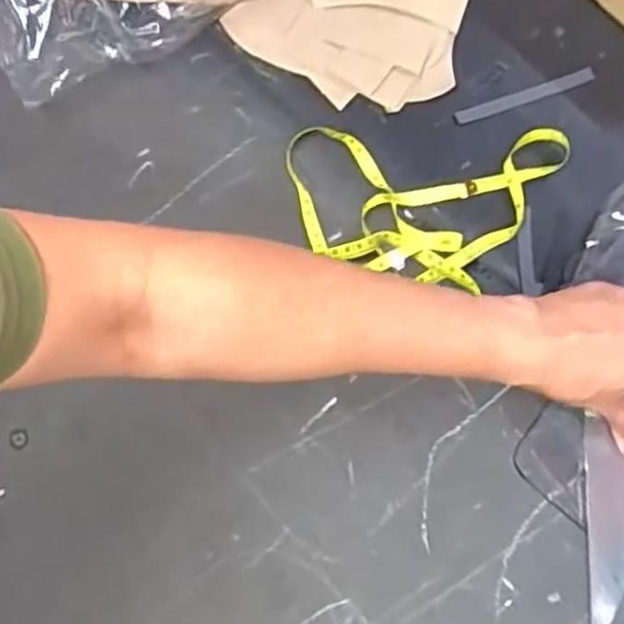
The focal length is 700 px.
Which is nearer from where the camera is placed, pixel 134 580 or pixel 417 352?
pixel 417 352

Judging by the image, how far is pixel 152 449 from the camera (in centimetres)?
50.4

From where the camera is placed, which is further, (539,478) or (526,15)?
(526,15)

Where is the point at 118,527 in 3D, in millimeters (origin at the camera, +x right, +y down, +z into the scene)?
(-138, 152, 488)

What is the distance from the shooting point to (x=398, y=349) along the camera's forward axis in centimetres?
39.4

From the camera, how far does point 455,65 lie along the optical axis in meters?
0.657

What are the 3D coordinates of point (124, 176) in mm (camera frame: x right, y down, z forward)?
(-161, -115, 586)

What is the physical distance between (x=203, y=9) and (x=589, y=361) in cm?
45.9

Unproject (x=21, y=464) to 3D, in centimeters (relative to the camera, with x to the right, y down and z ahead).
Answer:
(-21.1, 11.0, 49.6)

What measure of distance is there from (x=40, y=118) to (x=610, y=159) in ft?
1.641

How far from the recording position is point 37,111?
1.870 feet

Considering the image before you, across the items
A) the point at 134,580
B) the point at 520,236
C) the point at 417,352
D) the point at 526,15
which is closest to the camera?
the point at 417,352

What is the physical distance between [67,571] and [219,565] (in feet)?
0.345

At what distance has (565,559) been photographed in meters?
0.500

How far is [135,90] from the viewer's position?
0.590 metres

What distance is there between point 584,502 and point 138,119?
462mm

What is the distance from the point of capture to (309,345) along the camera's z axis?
1.205ft

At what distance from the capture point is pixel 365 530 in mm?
499

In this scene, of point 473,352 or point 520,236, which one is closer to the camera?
point 473,352

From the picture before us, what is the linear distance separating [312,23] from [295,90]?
7.4 centimetres

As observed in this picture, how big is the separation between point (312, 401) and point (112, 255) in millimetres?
248

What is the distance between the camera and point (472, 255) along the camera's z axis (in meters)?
0.584

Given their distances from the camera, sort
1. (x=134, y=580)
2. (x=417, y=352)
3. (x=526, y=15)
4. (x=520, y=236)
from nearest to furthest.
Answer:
(x=417, y=352) → (x=134, y=580) → (x=520, y=236) → (x=526, y=15)
